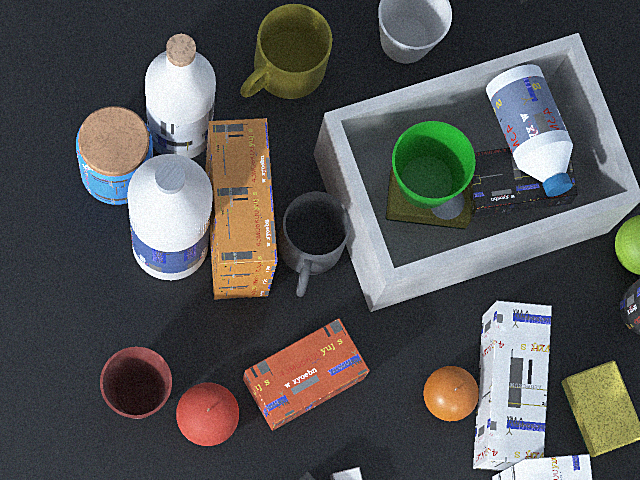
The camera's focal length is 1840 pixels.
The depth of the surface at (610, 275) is 7.1ft.
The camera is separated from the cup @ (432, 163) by 6.9ft.
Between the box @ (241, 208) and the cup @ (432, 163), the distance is 0.9ft.
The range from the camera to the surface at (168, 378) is 6.6ft.
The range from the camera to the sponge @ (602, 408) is 6.9ft.
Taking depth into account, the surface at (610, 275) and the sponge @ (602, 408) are 0.6ft apart.
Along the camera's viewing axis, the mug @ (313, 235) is 7.0ft out.
